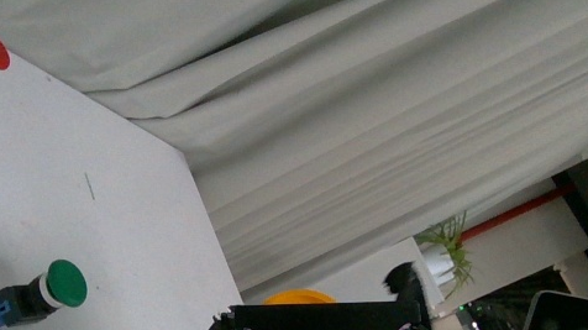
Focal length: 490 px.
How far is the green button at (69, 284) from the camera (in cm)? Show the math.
Real size ≈ 3.3 cm
Edges: (47, 273), (86, 292)
Apparent size = √((86 − 47)² + (292 − 273)²) = 43 px
Depth = focal length × real size / apparent size = 490 × 3.3 / 43 = 37.6 cm
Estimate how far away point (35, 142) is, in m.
0.536
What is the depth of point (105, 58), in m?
0.623
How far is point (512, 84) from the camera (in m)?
1.153
